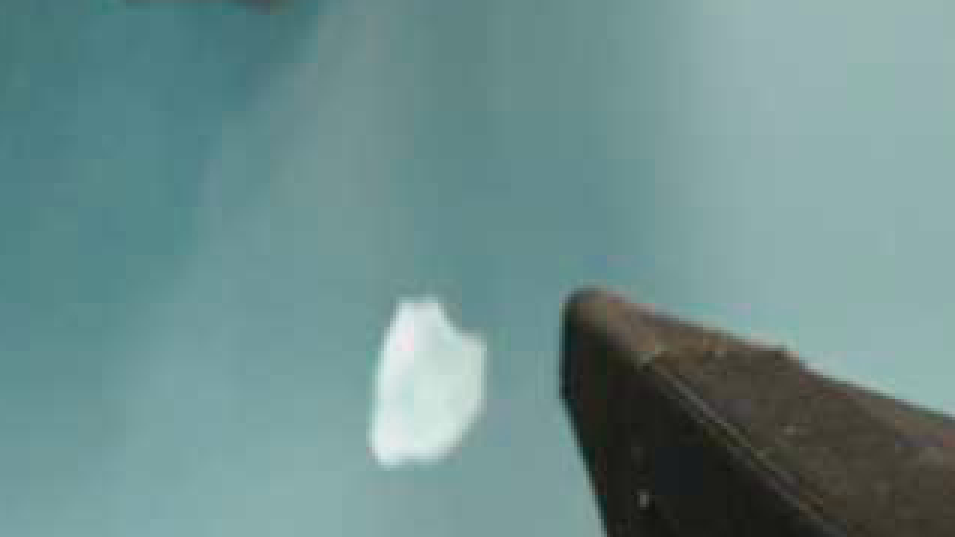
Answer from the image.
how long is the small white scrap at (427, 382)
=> 18 mm
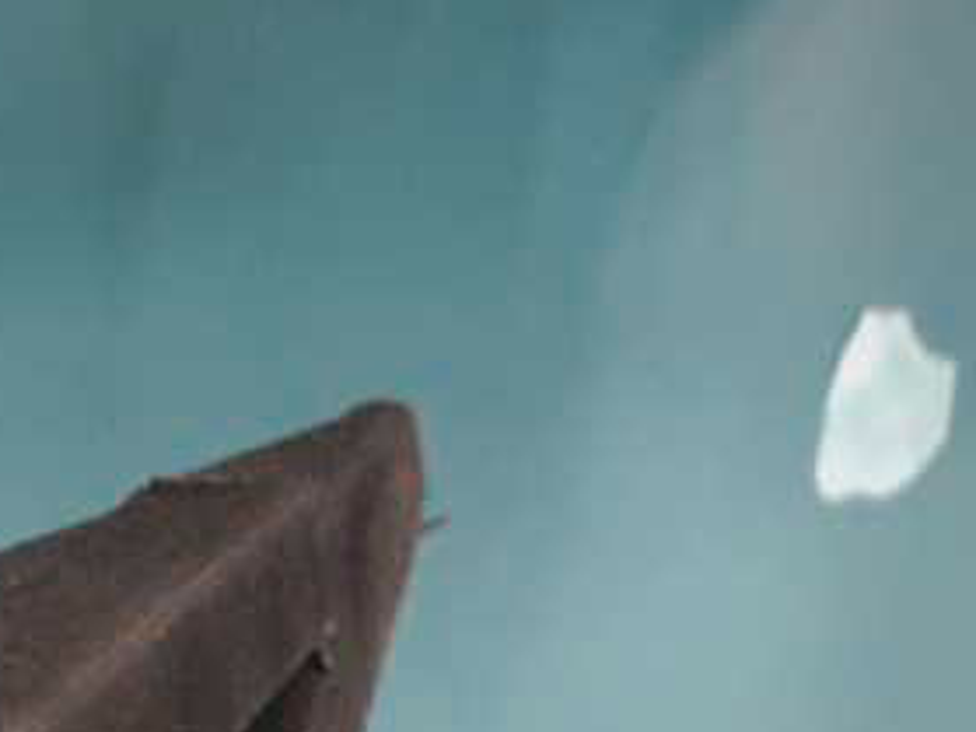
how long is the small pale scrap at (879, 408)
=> 18 mm
